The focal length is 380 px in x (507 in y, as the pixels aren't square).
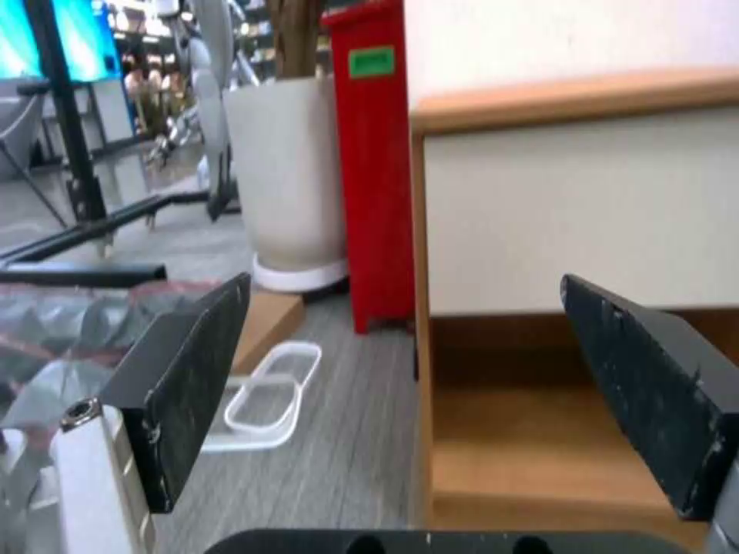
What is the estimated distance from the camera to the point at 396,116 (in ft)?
2.748

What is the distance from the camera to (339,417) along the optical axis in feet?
2.470

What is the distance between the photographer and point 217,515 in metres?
0.594

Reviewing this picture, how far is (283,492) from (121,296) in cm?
63.9

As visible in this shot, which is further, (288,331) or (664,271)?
(288,331)

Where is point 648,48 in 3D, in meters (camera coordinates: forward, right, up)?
(0.590, 0.438, 0.266)

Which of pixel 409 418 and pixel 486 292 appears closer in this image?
pixel 486 292

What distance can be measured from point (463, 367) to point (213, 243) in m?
1.462

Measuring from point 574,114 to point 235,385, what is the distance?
2.471 feet

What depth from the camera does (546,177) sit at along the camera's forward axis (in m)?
0.355

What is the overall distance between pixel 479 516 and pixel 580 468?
148mm

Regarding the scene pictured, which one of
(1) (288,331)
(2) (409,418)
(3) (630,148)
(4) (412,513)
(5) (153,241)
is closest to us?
(3) (630,148)

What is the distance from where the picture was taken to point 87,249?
174.1 centimetres

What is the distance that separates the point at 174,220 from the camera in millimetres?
2223

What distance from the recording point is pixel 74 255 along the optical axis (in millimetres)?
1718

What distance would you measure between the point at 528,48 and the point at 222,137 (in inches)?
43.22

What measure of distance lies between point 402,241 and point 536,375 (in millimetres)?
383

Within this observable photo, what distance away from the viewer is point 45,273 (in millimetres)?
1170

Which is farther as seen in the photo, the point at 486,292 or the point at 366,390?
the point at 366,390

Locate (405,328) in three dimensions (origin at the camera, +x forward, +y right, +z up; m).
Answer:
(0.997, 0.093, -0.107)

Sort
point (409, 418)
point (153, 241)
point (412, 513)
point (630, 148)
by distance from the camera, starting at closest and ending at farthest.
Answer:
point (630, 148) < point (412, 513) < point (409, 418) < point (153, 241)

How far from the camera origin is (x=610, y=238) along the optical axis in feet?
1.193

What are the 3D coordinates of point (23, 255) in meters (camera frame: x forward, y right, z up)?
(1.443, -1.332, 0.051)
